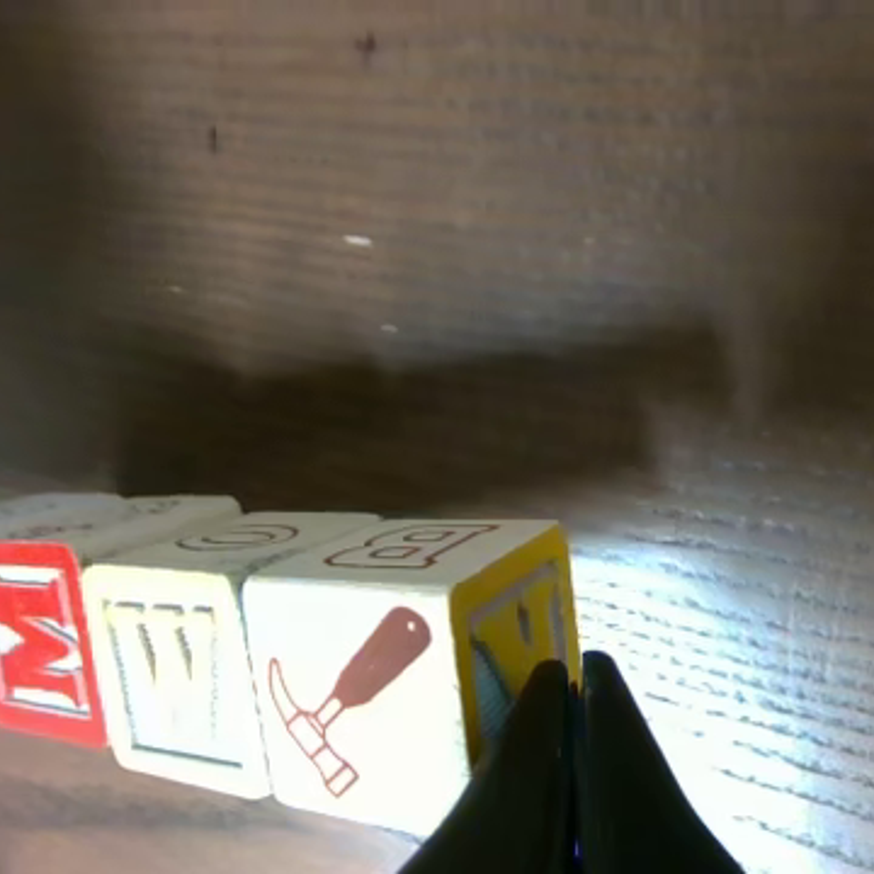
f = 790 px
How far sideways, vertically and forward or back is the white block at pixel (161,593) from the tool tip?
Left: 4.6 cm / up: 1.5 cm / forward: 0.5 cm

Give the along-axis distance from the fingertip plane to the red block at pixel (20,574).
2.0 cm

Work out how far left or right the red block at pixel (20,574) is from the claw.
Left: 7.5 cm

